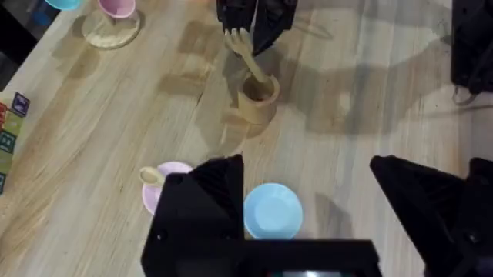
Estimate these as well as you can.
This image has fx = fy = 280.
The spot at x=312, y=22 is 0.0 inches above the work surface.
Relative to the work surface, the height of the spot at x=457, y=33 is 0.6 inches.
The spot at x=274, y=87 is 2.1 inches above the work surface.
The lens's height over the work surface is 15.1 inches.
